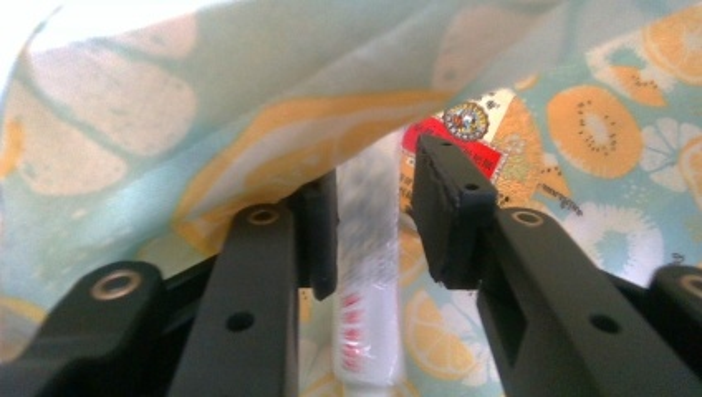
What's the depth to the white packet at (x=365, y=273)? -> Approx. 4.3 inches.
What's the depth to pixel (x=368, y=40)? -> Approx. 2.6 inches.
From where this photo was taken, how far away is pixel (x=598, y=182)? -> Approx. 6.4 inches.
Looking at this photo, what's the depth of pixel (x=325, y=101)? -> Approx. 2.8 inches.
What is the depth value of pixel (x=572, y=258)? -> Approx. 2.7 inches.
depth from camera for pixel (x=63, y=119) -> Approx. 2.7 inches.
